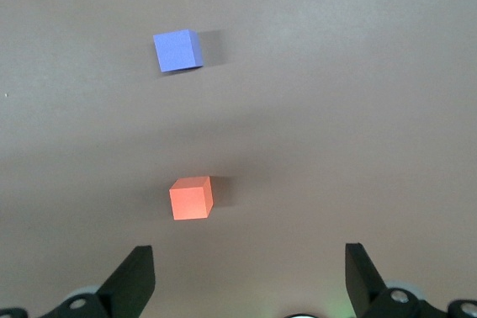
If pixels are streamed from the bottom row upward, does the orange block at (191, 197) arrive before the blue block at (178, 47)?

yes

Would you agree or disagree that, from the camera's view, the blue block at (178, 47) is not on the gripper's right?

agree

With the camera's leftward direction counted as positive, is the sideways correction the gripper needs to line up with the orange block at (191, 197) positive or negative?

positive

